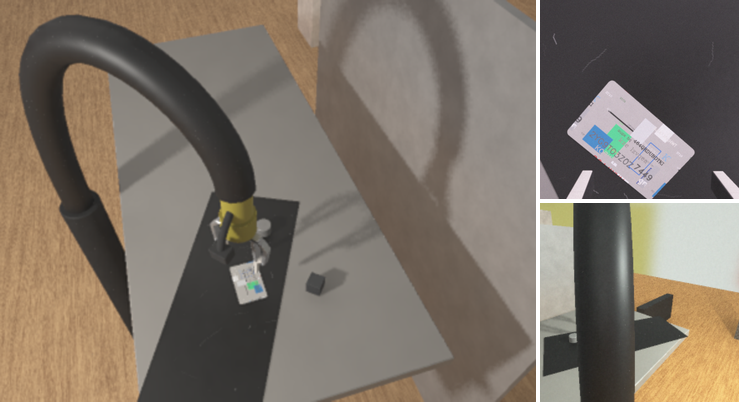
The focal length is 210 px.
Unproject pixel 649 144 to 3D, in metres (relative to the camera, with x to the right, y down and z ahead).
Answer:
(0.008, 0.034, 0.160)

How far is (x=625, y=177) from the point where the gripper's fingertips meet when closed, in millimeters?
61

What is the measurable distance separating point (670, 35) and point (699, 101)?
53mm

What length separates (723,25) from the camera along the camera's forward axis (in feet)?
0.498

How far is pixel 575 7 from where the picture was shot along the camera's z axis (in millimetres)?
145

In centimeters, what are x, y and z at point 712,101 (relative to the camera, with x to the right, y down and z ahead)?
(5.5, 0.1, 15.9)

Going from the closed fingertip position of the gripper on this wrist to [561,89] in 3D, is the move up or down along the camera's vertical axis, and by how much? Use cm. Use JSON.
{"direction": "up", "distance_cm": 4.9}

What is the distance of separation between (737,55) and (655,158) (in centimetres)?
9.9

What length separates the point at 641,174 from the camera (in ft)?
0.535

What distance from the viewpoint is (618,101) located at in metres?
0.155

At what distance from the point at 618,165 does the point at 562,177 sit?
1.80 inches

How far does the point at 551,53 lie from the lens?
14.9 centimetres

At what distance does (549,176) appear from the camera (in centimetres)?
16.1

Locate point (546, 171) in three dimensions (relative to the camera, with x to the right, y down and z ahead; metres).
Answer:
(-0.073, 0.057, 0.160)

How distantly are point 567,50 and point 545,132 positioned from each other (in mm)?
65

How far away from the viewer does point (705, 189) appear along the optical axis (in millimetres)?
168

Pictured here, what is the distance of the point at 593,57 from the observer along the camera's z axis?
150 millimetres

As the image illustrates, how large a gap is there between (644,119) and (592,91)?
44mm

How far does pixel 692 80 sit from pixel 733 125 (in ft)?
0.155

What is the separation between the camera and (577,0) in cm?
14.5
